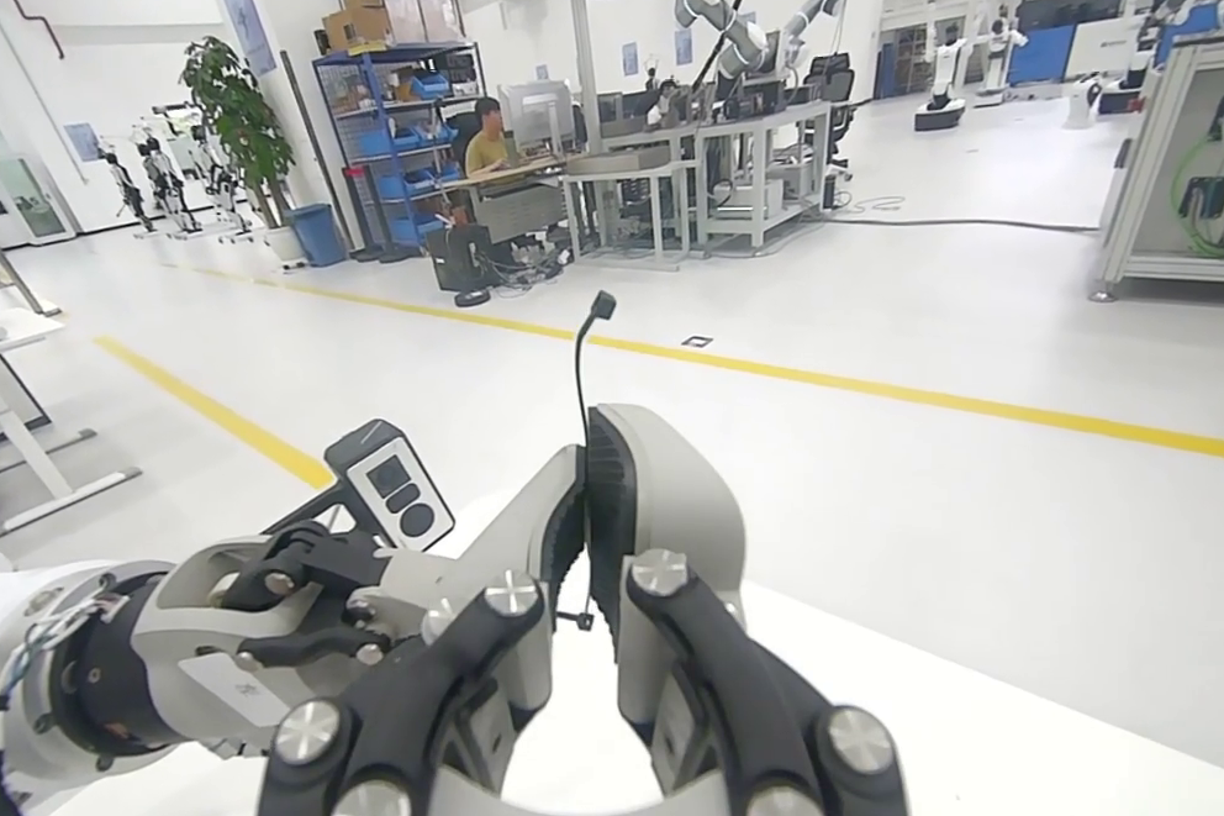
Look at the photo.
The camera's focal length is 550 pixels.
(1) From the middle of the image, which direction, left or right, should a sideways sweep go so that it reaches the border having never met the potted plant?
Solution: right
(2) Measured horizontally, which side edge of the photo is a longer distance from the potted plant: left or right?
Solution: right
